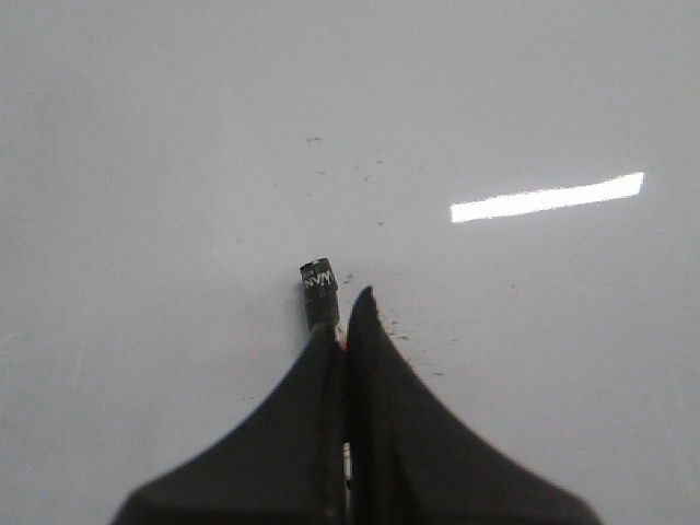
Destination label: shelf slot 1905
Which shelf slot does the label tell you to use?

Slot 1905

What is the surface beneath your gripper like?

It is a smooth, pale grey surface with a few small dark marks and a bright reflection of light.

Give an estimate of the distance between the point at (165,164) and the spot at (53,116). Answer in inches.

approx. 3.4 inches

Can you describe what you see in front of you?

A marker-like object with a dark, lettered end lies on a plain surface, partly hidden behind the dark, pointed gripper.

distance the black marker at (318,291) and the spot at (245,333)
Answer in inches.

approx. 2.7 inches

What is the depth value of the black marker at (318,291) (inches)?

approx. 12.5 inches

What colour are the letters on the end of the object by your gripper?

The letters are white.

Tell me if the point at (165,164) is nearer to the camera than 20 inches.

yep

